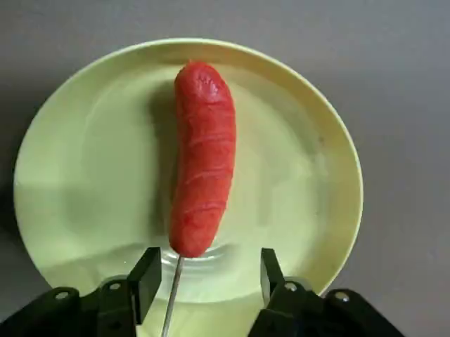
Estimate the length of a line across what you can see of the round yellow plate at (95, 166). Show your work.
Physical size ≈ 17.7 cm
Opposite edges: (15, 187), (361, 187)
Size in pixels = 361 - 15 = 346 px
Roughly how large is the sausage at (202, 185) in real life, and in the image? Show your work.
Physical size ≈ 9.4 cm
Opposite edges: (200, 255), (207, 64)
Size in pixels = √((207 - 200)² + (255 - 64)²) = 191 px
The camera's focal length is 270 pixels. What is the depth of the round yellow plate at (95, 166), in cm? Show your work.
Depth = focal length × physical size / size in pixels = 270 × 17.7 / 346 = 13.8 cm
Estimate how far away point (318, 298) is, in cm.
10.8
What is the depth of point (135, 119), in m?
0.142
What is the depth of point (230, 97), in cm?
12.7
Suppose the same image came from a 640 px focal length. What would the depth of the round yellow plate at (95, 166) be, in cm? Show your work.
Depth = focal length × physical size / size in pixels = 640 × 17.7 / 346 = 32.7 cm
